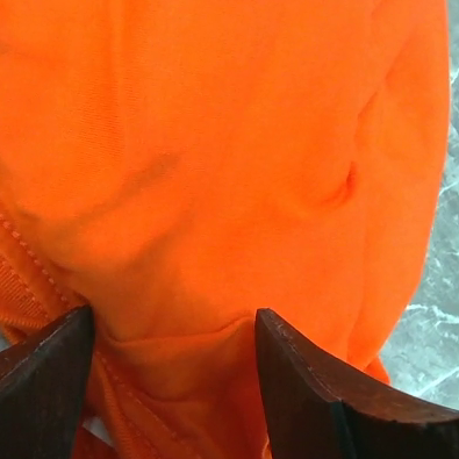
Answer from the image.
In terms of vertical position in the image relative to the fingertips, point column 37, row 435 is further down.
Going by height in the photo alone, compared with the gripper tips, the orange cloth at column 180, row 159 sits higher.
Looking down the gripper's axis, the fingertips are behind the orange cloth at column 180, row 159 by 2.2 cm.
